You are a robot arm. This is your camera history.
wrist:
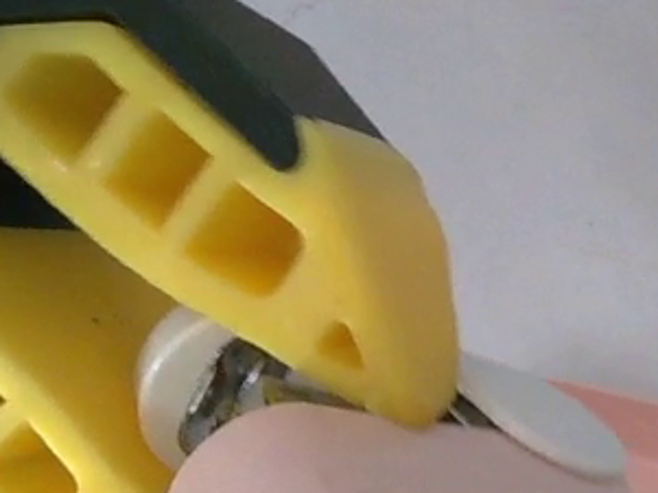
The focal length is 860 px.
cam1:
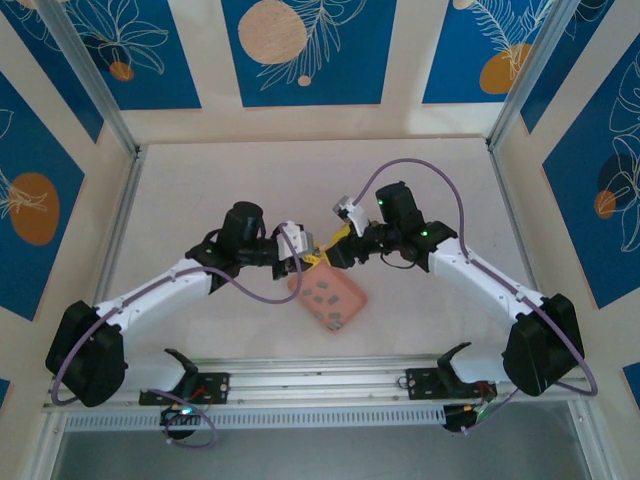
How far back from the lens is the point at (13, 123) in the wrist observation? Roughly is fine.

0.10 m

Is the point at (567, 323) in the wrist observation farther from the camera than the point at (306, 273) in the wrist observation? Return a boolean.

True

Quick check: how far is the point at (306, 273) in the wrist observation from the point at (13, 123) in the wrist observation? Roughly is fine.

0.04 m

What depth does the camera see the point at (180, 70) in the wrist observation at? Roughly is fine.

0.09 m

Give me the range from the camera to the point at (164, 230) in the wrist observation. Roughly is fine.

0.10 m

